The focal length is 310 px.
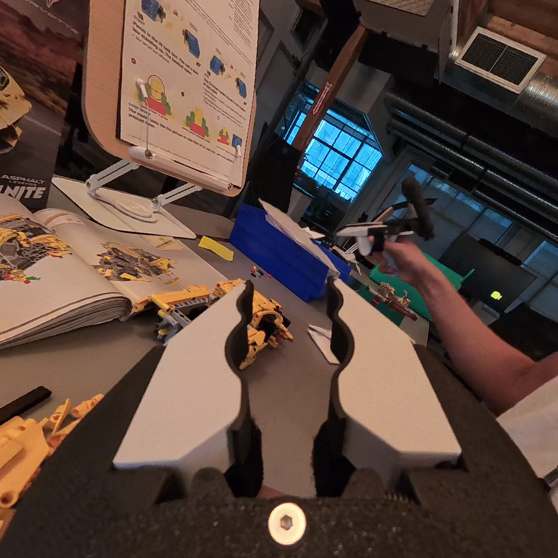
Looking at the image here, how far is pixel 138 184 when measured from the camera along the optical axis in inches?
119.22

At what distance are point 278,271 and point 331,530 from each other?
0.706 m

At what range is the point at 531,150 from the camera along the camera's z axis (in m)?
4.521

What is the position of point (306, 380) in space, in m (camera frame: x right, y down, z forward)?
(0.042, 0.151, 0.426)

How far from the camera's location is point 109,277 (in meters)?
0.363

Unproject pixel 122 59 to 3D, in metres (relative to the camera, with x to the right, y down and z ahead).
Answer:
(-0.200, -0.277, 0.446)

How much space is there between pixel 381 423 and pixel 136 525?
0.166 ft

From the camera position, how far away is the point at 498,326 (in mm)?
1358

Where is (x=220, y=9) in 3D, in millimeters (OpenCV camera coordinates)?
(-93, -443, 578)

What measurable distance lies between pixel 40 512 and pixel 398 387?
0.078 meters

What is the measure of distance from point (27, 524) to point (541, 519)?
0.294 feet

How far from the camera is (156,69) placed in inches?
19.28

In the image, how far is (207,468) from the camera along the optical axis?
0.203 feet

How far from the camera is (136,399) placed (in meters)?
0.075

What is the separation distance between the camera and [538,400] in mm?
345

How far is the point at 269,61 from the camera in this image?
5.194 m
